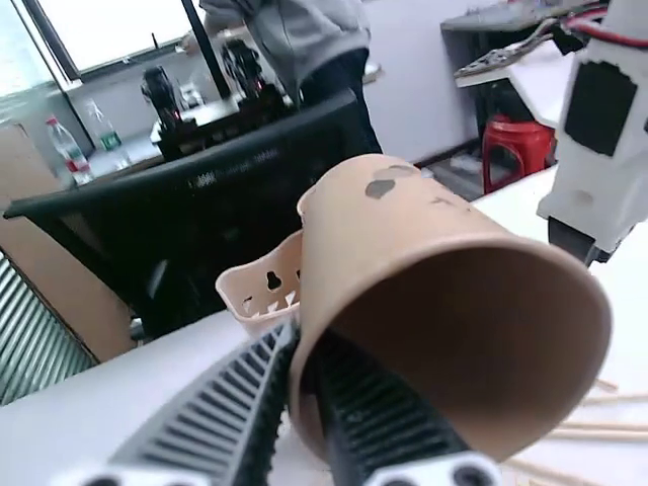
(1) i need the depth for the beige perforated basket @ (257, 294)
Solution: 0.334 m
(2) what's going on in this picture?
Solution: a gripper is holding a tan cup-like container over a white table, with a basket, some thin sticks, a black monitor and a person standing in the background.
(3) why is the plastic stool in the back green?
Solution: it isn't green, the stool is red.
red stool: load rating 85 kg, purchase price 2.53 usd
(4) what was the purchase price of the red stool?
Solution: 2.53 usd
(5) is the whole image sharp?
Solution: no, it's a bit soft overall and the gripper fingers closest to the camera are blurry.
